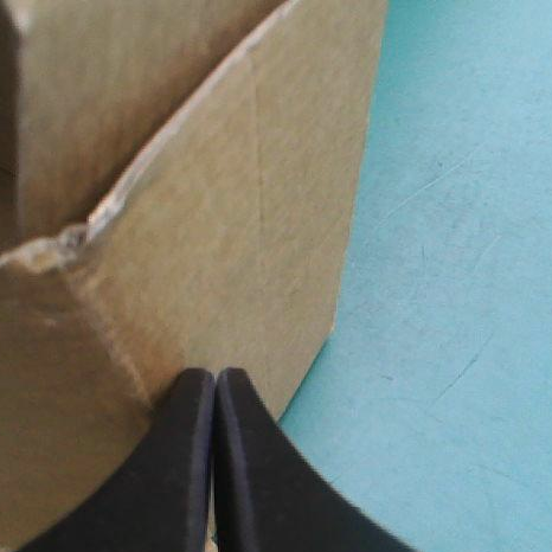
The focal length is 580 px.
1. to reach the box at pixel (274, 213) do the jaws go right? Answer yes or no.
Yes.
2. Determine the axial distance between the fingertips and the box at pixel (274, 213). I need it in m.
0.03
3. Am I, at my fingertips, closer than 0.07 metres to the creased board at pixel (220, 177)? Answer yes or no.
Yes.
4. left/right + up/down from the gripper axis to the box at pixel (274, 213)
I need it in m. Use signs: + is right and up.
(0.01, 0.03)
